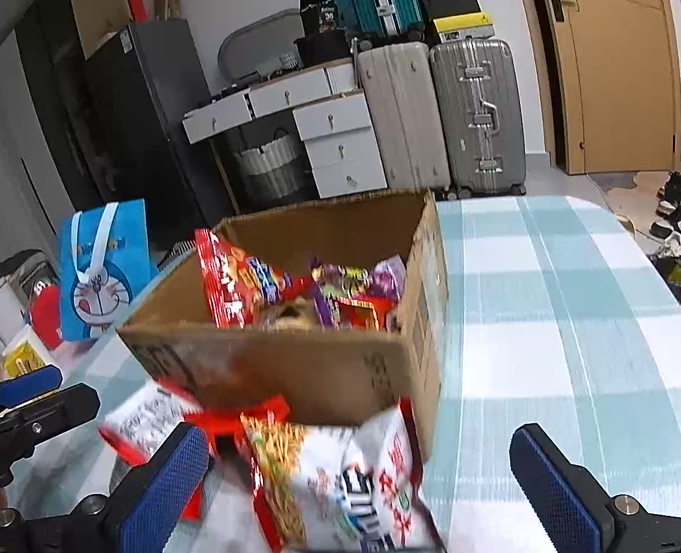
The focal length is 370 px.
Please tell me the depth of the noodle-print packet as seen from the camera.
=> 0.14 metres
